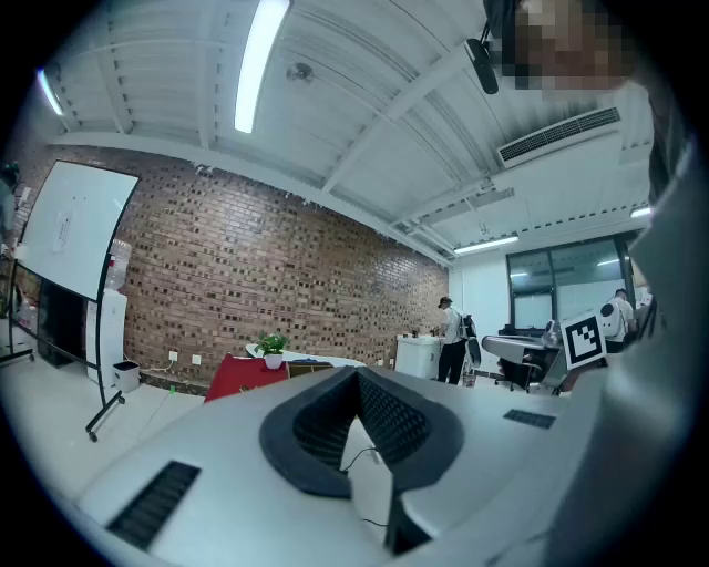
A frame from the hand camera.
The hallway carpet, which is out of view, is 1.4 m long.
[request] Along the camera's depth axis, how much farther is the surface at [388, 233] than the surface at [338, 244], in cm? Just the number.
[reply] 68
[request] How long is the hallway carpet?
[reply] The hallway carpet is 1.4 m long.
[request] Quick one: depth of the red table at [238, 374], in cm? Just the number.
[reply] 64
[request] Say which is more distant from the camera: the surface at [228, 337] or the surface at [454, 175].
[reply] surface at [454, 175]
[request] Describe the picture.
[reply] A fisheye view from a gripper shows a room with a brick wall, a whiteboard on a stand, a potted plant and a few people in the background.
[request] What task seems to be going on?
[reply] No clear task; the gripper is empty
